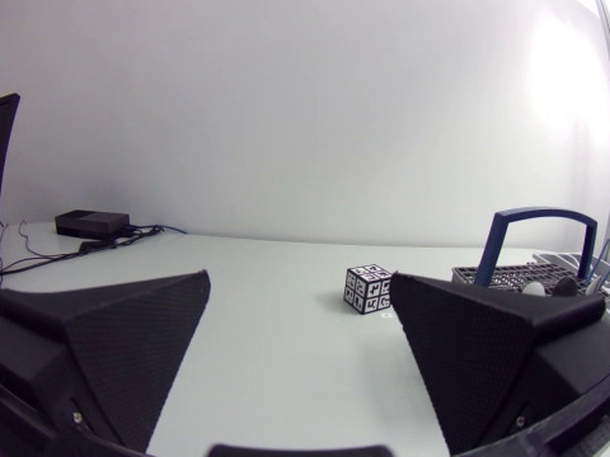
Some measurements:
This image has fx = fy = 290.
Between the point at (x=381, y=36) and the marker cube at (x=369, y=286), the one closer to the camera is the marker cube at (x=369, y=286).
